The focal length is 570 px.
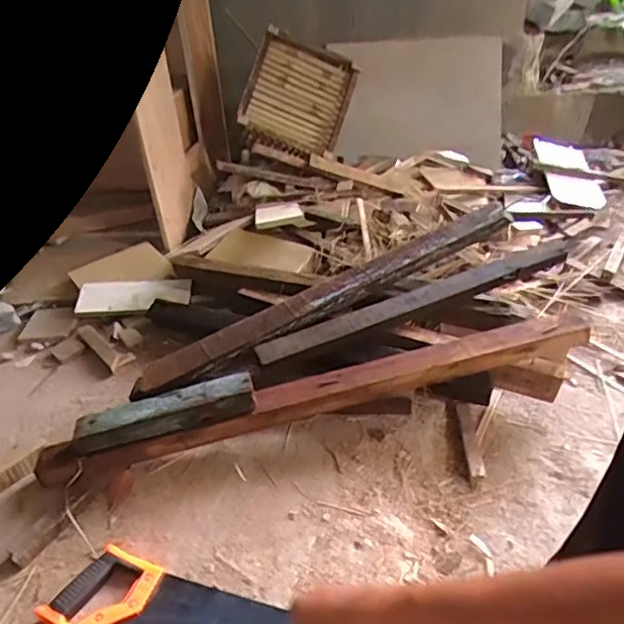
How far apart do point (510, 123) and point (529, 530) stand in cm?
166.4

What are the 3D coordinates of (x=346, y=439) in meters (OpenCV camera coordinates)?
(0.061, 0.224, 0.998)

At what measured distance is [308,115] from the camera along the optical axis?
1.725 m

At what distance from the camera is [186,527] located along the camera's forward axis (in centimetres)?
87.5

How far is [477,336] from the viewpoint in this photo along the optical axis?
1007mm

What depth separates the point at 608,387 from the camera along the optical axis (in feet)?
3.656

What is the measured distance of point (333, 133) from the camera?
1.745 metres

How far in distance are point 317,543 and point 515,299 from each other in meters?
0.755

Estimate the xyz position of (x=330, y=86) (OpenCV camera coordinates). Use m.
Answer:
(0.057, -0.690, 1.743)

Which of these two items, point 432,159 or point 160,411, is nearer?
point 160,411

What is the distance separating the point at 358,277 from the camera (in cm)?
117.3

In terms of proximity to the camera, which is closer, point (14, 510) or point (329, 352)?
point (14, 510)

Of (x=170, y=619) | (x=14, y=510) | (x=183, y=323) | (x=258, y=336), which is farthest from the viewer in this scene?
(x=183, y=323)

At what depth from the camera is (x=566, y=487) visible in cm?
93.0

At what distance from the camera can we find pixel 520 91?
2049mm

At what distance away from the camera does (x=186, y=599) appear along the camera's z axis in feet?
2.525

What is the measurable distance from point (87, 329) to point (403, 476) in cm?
79.0

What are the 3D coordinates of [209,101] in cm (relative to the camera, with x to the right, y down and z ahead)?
(-33.8, -69.5, 188.0)

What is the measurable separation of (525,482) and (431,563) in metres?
0.227

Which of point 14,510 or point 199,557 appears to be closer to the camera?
point 199,557

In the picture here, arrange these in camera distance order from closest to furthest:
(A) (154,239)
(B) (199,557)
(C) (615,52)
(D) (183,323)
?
(B) (199,557)
(D) (183,323)
(A) (154,239)
(C) (615,52)

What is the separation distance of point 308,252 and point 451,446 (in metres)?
0.590

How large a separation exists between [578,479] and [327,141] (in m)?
1.186
